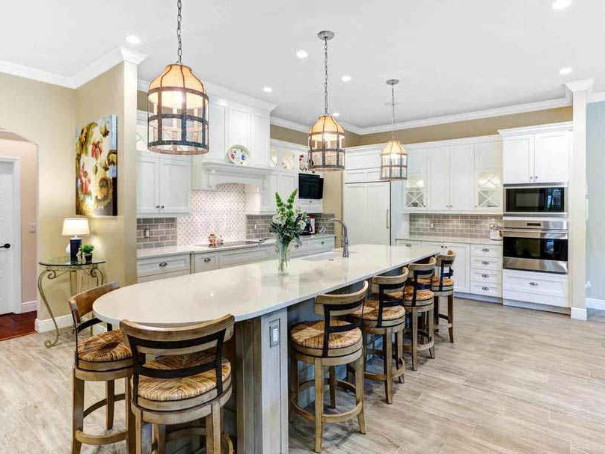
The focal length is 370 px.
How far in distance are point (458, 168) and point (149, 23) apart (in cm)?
485

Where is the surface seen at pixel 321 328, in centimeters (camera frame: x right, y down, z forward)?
(12, 66, 240)

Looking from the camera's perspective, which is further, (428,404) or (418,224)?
(418,224)

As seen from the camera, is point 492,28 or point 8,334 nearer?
point 492,28

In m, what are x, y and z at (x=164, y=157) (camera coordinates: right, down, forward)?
(-1.69, -0.85, 4.55)

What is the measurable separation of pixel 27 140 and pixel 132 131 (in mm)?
1383

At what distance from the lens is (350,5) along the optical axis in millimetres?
2929

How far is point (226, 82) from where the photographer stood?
4726 mm

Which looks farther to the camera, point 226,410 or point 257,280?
point 257,280

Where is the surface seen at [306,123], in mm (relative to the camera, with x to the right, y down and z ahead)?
(85, -1915, 6894)

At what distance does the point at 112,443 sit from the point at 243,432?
2.92 feet

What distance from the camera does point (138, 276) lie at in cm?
401

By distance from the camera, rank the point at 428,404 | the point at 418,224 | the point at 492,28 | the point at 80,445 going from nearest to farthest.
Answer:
1. the point at 80,445
2. the point at 428,404
3. the point at 492,28
4. the point at 418,224

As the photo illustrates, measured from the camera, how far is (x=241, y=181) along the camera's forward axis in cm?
536

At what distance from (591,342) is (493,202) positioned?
241cm

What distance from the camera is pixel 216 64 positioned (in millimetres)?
4148

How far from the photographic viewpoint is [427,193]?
6402mm

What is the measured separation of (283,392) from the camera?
2117 mm

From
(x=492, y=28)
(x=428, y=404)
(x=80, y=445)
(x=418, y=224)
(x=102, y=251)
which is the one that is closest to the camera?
(x=80, y=445)

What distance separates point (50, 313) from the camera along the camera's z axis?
163 inches

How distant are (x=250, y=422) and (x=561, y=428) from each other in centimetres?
205

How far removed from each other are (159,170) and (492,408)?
4.13 m

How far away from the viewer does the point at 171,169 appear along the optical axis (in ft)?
15.2
